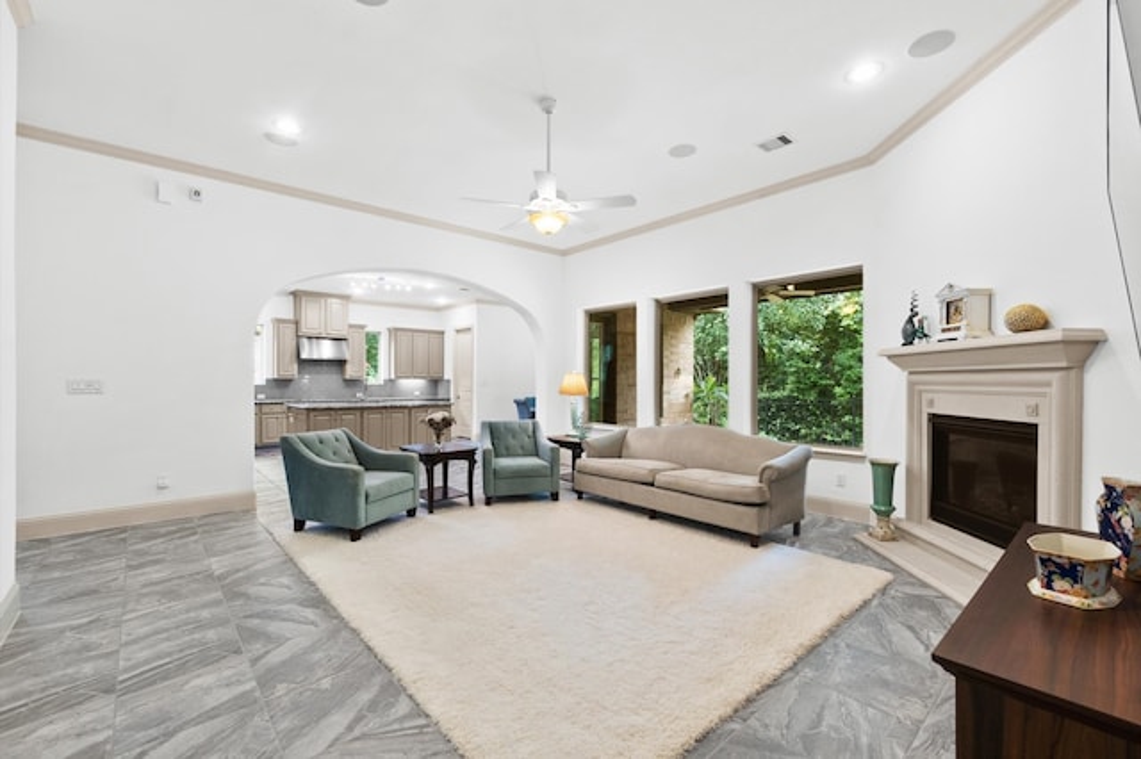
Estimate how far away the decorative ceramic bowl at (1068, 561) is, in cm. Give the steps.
Opposite edges: (1026, 541), (1120, 557)
True size ~ 19.8 cm
Size in pixels = sqrt((1120 - 1026)**2 + (557 - 541)**2) = 95 px
Focal length ~ 530 px
Distance = focal length * true size / size in pixels = 530 * 19.8 / 95 = 110.5 cm
